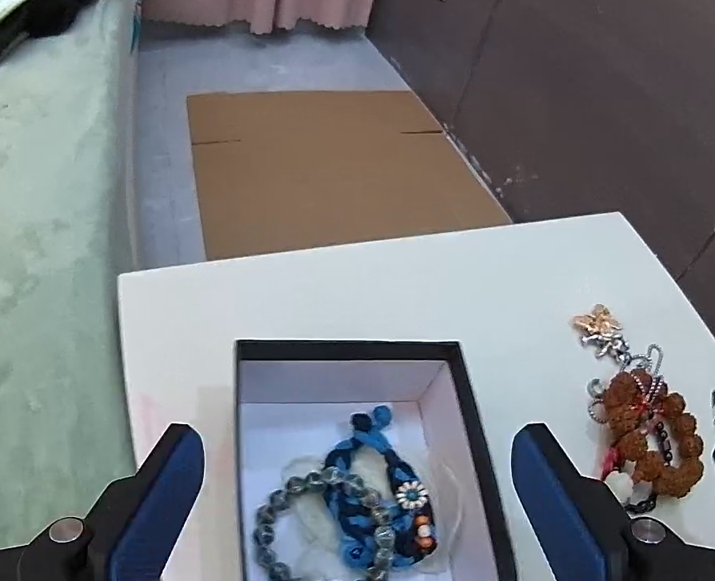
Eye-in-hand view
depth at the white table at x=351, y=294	302 millimeters.
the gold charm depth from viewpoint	323 millimeters.
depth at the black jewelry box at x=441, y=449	220 millimeters.
